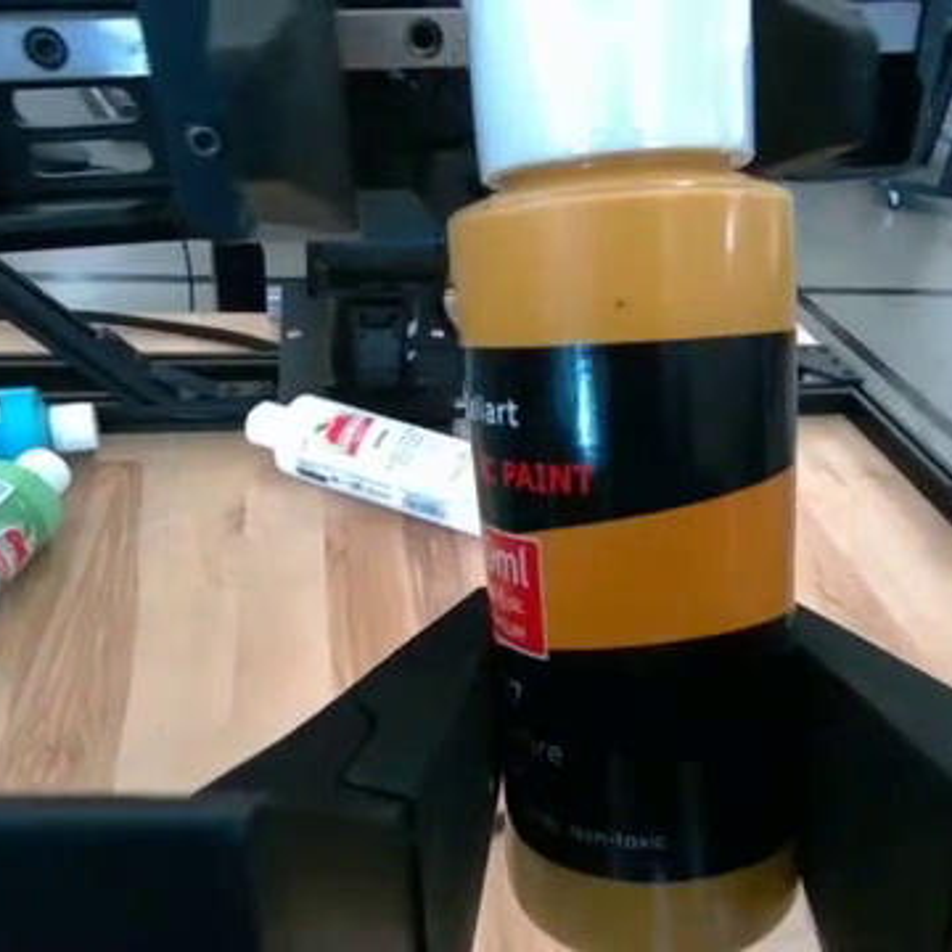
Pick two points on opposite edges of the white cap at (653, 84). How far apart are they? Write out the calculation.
Physical span ≈ 2.6 cm
Edge pixels: (474, 92), (751, 81)
Apparent span = √((751 - 474)² + (92 - 81)²) = 277 px
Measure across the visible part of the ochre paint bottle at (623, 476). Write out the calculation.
Physical span ≈ 3.1 cm
Edge pixels: (479, 476), (792, 476)
Apparent span = 792 - 479 = 313 px
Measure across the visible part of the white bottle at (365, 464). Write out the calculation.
Physical span ≈ 4.5 cm
Edge pixels: (356, 495), (380, 420)
Apparent span = √((380 - 356)² + (495 - 420)²) = 79 px
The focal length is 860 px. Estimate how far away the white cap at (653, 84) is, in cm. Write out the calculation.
Depth = focal length × physical span / apparent span = 860 × 2.6 / 277 = 8.1 cm
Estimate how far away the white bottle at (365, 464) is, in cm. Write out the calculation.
Depth = focal length × physical span / apparent span = 860 × 4.5 / 79 = 49.0 cm
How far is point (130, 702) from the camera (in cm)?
37.5
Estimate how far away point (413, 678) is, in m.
0.079
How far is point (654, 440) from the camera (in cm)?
7.7
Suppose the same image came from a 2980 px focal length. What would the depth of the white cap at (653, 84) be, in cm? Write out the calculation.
Depth = focal length × physical span / apparent span = 2980 × 2.6 / 277 = 28.0 cm
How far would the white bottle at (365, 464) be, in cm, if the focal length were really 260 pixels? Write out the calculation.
Depth = focal length × physical span / apparent span = 260 × 4.5 / 79 = 14.8 cm
